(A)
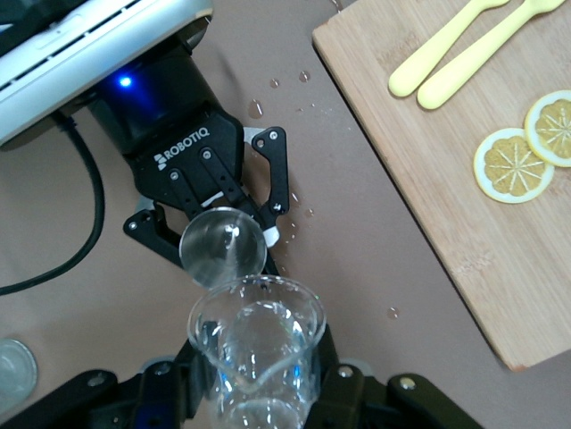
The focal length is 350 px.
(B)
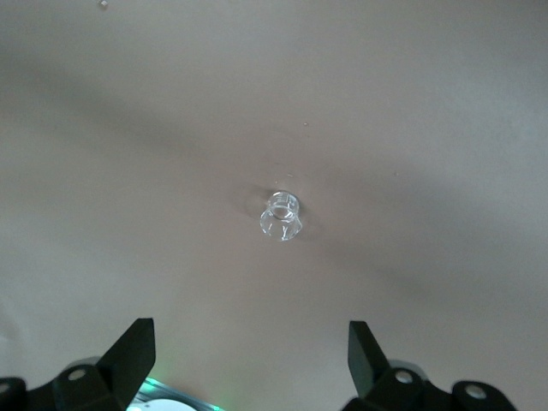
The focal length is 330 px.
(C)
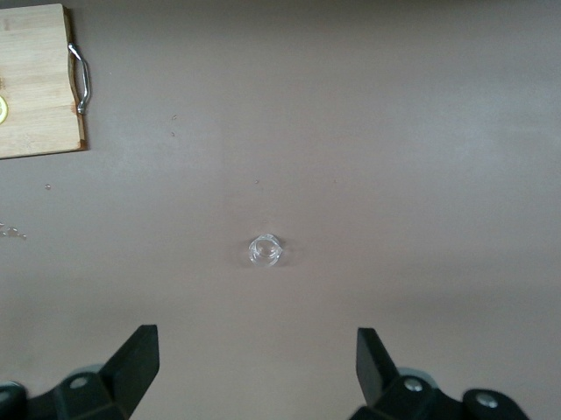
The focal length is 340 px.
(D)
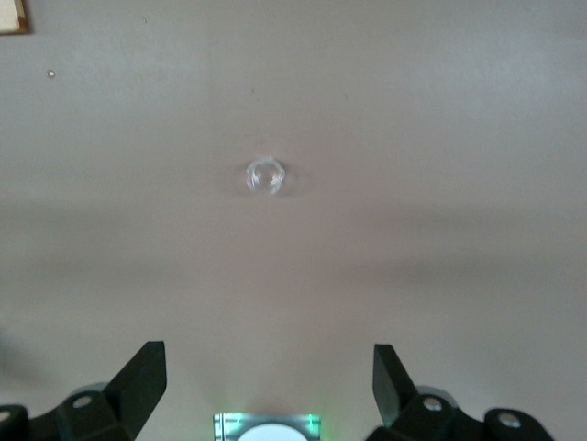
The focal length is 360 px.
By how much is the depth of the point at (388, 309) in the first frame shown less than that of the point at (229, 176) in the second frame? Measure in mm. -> 147
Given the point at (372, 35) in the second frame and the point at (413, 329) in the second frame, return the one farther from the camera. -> point at (413, 329) in the second frame
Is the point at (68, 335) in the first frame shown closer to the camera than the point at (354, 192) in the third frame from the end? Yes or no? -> yes
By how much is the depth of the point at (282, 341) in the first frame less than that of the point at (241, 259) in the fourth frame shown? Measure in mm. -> 425
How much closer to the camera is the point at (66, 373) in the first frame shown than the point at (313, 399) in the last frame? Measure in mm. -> 274
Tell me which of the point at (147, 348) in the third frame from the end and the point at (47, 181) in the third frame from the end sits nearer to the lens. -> point at (147, 348) in the third frame from the end
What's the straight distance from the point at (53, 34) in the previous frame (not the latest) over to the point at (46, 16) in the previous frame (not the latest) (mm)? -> 31
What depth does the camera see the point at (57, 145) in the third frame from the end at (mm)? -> 464
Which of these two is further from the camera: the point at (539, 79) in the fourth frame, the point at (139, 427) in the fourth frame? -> point at (539, 79) in the fourth frame
